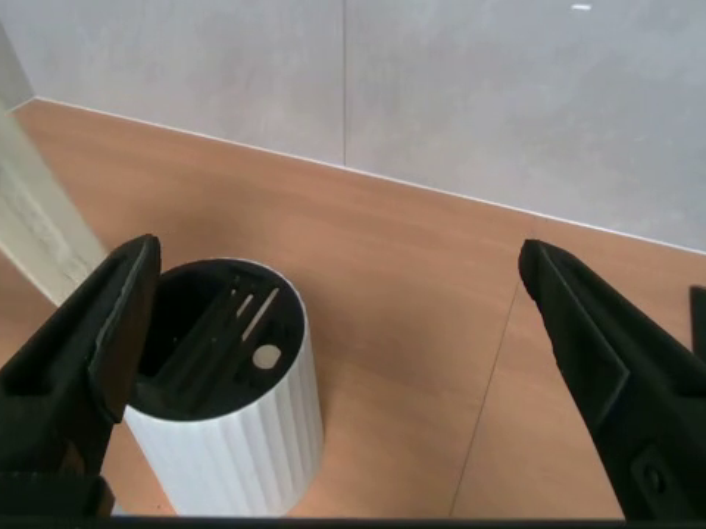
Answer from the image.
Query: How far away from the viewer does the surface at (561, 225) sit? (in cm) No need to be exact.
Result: About 70 cm.
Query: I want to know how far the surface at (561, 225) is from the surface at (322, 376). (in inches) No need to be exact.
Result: Close to 16 in.
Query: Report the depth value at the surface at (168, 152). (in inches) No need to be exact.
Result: Looks like 35 in.
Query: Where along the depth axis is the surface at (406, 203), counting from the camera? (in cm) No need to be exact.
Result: I'd estimate 75 cm.
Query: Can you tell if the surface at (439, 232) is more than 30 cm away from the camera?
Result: yes
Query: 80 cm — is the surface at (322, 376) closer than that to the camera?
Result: yes
